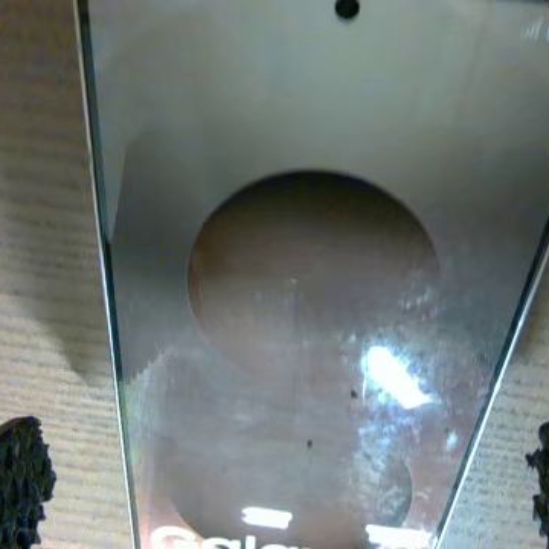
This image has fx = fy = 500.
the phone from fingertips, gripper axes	Right: 7 mm / up: 56 mm / forward: 13 mm
